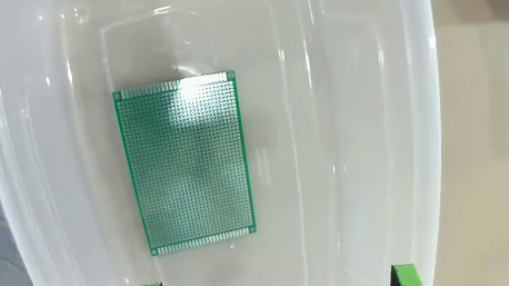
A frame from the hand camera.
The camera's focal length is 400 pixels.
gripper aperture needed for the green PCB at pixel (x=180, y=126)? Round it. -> Roughly 8 centimetres.
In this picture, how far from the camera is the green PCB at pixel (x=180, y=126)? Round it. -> It's about 26 centimetres away.
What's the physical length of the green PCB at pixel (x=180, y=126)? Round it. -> Estimated 12 centimetres.
